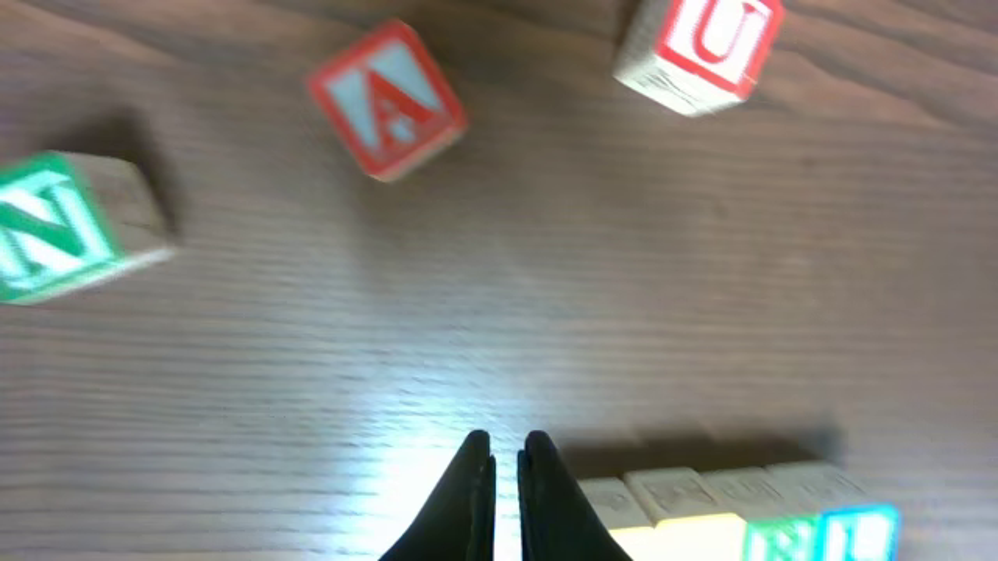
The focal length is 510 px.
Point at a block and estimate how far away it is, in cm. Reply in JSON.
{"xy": [382, 94], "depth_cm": 12.8}
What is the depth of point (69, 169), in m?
0.119
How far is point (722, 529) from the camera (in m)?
0.167
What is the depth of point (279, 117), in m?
0.153
